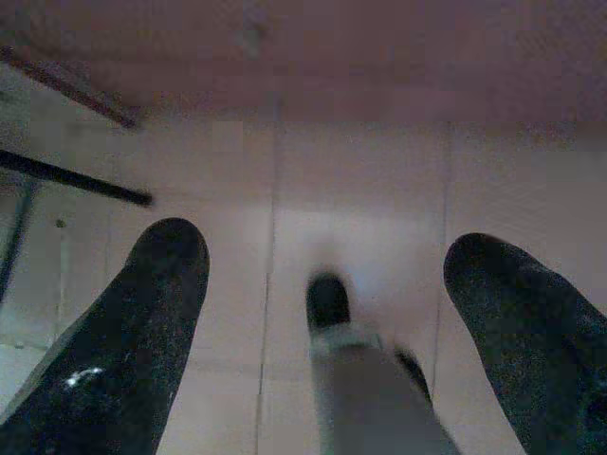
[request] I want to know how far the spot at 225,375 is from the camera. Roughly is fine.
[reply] Around 67 cm.
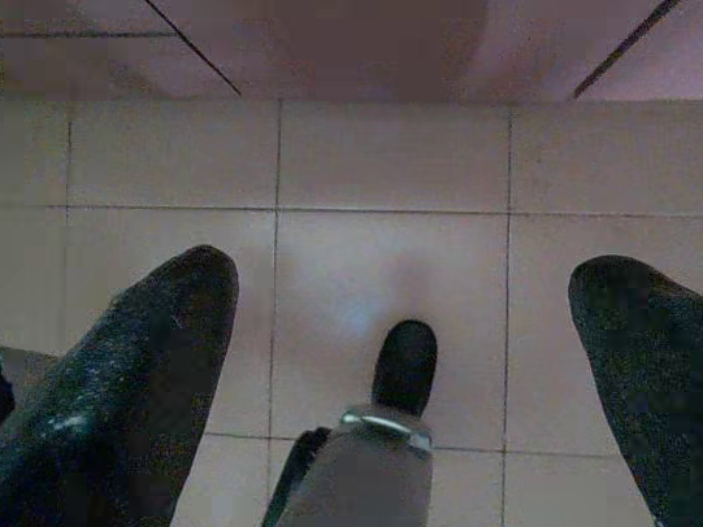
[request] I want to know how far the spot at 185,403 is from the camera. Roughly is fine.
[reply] Around 7 cm.
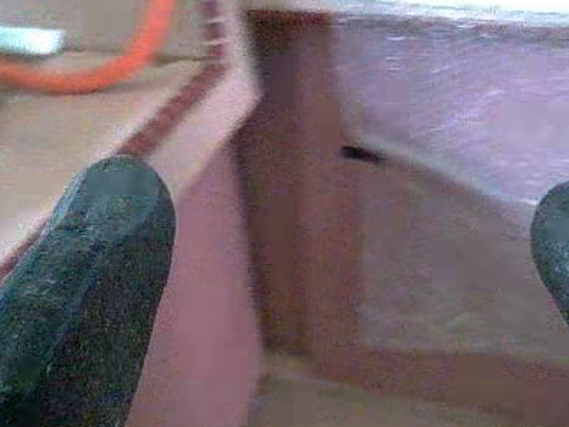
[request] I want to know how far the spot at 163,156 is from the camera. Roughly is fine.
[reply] Around 44 cm.
